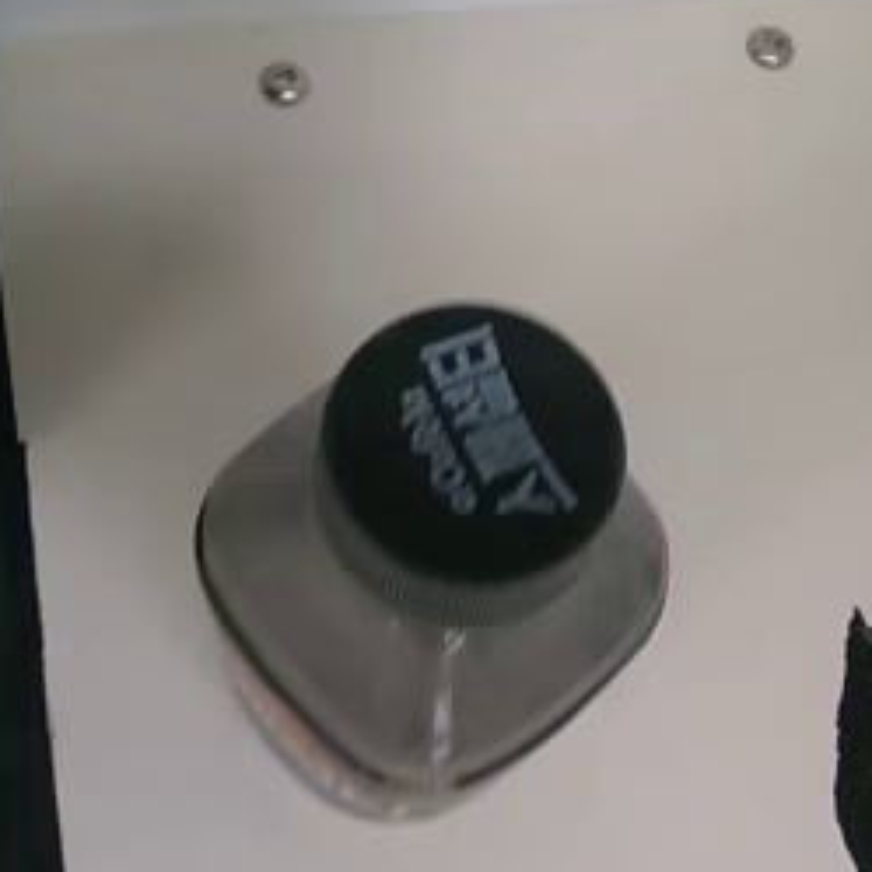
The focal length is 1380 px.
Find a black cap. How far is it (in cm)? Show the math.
Position in the image: (471, 432)
Edges: (320, 450), (625, 450)
Span in pixels = 625 - 320 = 305 px
Actual span ≈ 3.9 cm
Depth = focal length · actual span / span in pixels = 1380 · 3.9 / 305 = 17.6 cm
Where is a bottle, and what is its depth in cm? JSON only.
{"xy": [432, 555], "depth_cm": 16.9}
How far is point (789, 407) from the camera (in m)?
0.366
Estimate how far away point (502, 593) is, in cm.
17.0
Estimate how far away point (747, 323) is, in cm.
37.2
